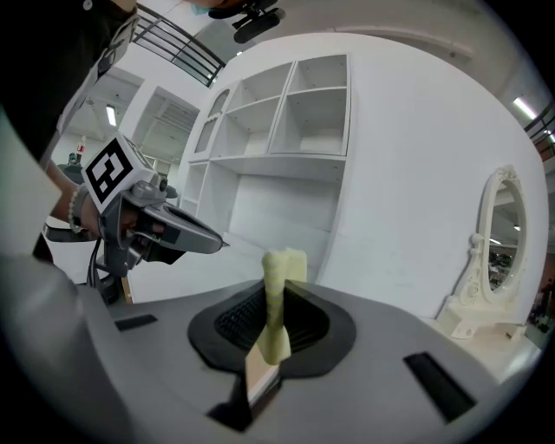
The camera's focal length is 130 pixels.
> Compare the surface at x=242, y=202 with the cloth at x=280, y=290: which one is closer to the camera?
cloth at x=280, y=290
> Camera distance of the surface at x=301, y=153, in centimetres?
40.6
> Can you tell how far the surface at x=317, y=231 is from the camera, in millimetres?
622
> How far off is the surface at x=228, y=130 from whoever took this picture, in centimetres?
70.5
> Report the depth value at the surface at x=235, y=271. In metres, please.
0.546
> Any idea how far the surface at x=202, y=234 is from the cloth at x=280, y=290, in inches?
4.4
